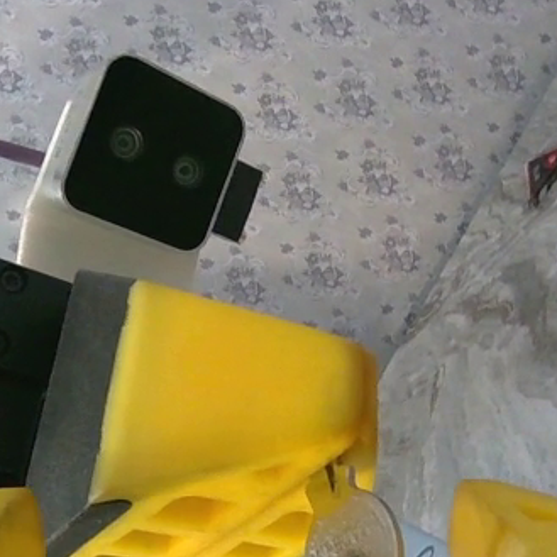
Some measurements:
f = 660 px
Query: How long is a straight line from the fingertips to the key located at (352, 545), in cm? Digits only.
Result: 1.7
